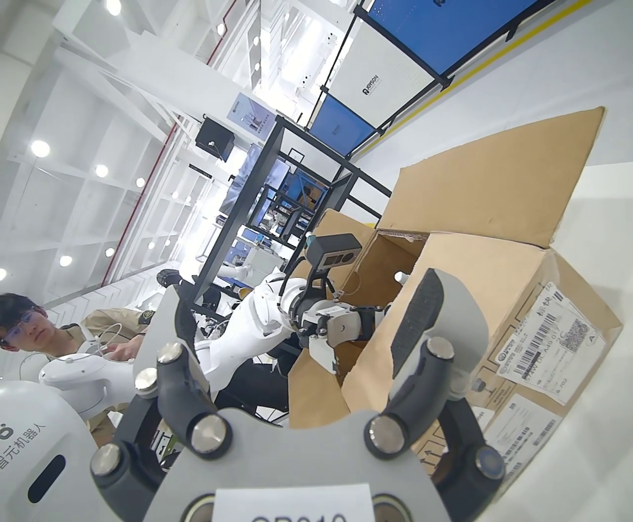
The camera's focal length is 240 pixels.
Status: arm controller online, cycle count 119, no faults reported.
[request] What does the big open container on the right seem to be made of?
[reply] It seems to be made of brown cardboard.
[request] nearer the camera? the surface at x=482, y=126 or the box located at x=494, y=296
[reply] the box located at x=494, y=296
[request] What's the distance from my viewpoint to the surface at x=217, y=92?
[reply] 300.1 centimetres
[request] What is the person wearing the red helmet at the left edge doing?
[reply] The person has no helmet, just dark hair.
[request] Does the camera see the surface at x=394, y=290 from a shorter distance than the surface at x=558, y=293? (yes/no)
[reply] no
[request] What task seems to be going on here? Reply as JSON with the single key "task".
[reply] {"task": "a robot arm reaching into an open container"}
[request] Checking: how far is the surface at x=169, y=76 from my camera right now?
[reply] 290.0 centimetres
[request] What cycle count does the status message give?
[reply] The status message gives a cycle count of 119.
